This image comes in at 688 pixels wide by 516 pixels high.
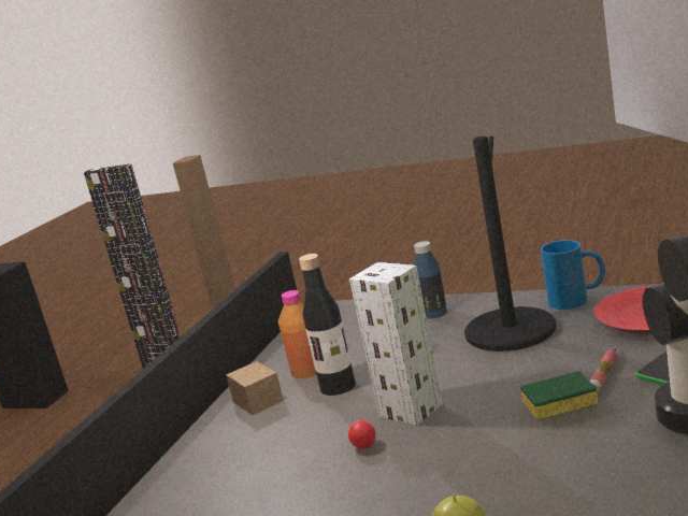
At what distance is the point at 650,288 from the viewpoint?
1.094 meters

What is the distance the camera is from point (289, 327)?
1.472m

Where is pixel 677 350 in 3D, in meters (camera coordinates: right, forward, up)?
(0.420, 1.099, -0.117)

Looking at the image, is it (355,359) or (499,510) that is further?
(355,359)

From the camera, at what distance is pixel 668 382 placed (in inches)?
46.37

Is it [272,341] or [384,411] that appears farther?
[272,341]

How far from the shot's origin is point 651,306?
110.4cm

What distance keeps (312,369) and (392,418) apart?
24.0 centimetres

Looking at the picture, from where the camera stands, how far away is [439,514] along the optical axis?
3.203 ft

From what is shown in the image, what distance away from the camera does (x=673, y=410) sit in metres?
1.113

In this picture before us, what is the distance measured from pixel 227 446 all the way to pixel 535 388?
471 millimetres

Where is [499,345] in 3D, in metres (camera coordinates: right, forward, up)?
(0.257, 1.441, -0.145)

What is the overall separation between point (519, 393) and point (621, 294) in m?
0.350

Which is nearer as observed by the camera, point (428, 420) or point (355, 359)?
point (428, 420)

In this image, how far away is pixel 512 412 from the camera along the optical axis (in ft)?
4.115

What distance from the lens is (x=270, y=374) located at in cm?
141.7

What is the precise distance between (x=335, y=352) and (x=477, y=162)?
1.253 feet
